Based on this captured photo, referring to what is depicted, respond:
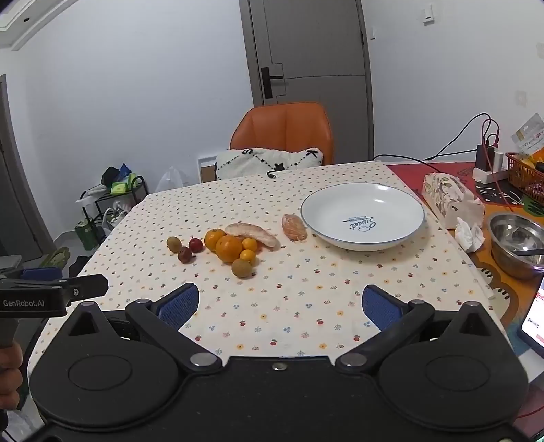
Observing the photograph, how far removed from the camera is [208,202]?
1.944 ft

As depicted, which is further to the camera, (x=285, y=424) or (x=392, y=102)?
(x=392, y=102)

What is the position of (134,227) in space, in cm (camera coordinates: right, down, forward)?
(-32.3, 1.5, 53.8)

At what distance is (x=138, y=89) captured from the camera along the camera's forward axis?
1.575m

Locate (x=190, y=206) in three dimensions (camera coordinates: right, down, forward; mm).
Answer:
(-194, -34, 587)

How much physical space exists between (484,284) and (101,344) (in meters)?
0.375

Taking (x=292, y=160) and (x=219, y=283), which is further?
(x=292, y=160)

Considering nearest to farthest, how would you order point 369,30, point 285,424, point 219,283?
1. point 285,424
2. point 219,283
3. point 369,30

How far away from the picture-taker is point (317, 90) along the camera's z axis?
5.402ft

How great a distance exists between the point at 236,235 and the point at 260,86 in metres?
1.562

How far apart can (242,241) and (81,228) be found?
2.259 meters

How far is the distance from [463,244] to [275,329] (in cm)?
29.8

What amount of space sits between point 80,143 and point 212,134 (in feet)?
4.141

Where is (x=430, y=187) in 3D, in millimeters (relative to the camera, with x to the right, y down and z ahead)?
(312, -68, 434)

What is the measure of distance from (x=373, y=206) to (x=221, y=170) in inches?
30.08

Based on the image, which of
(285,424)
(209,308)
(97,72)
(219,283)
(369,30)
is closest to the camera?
(285,424)

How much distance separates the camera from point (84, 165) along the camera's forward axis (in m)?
1.822

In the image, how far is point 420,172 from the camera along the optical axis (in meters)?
0.583

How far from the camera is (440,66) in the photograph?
0.793 meters

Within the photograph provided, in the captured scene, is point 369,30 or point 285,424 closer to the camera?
point 285,424

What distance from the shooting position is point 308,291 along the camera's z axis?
30.8cm

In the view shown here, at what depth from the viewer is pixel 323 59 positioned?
60.25 inches

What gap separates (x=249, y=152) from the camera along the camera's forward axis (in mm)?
1036
